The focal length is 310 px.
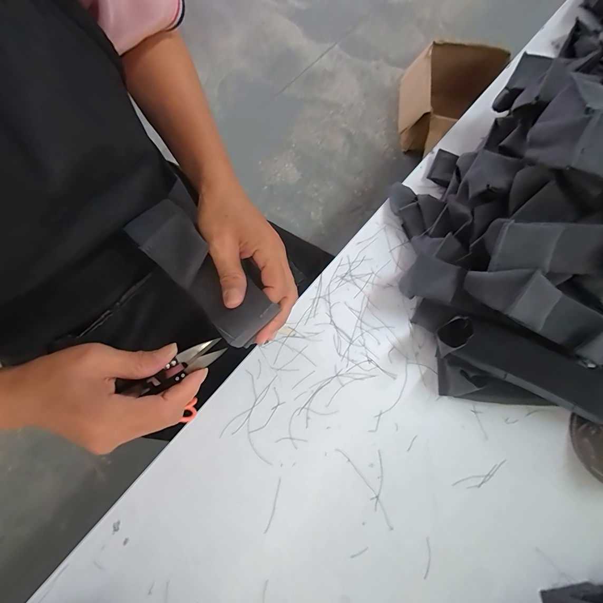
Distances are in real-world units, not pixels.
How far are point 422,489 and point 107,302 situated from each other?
1.223 feet

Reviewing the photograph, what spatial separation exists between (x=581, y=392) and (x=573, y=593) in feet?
0.618

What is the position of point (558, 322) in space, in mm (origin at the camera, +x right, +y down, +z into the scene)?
(260, 21, 311)

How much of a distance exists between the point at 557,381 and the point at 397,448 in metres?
0.170

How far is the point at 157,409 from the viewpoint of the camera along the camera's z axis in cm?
19.8

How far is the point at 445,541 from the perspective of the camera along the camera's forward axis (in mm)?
307

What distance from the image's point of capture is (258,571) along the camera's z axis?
29.6 centimetres

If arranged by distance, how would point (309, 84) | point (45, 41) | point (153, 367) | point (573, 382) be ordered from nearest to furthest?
point (45, 41) < point (153, 367) < point (573, 382) < point (309, 84)

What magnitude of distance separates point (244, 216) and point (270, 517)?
0.955 feet

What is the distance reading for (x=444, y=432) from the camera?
335 mm

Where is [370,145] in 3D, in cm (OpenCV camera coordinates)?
(32.9, -74.0, 146.2)

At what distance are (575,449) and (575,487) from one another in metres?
0.039

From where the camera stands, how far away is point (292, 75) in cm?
166.2

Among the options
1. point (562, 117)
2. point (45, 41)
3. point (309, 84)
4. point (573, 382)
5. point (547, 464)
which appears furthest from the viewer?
point (309, 84)

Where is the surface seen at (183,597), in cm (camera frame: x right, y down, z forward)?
(-11.2, 28.1, 29.2)

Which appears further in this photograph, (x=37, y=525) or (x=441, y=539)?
(x=37, y=525)

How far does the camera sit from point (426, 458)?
32.8 cm

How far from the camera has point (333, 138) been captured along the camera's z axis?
1.454m

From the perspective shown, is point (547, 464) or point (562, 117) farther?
point (547, 464)

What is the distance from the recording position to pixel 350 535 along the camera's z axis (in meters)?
0.307

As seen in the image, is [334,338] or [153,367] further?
[334,338]

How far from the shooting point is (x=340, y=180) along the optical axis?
136.7cm

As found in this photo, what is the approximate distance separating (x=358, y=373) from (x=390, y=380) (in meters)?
0.037
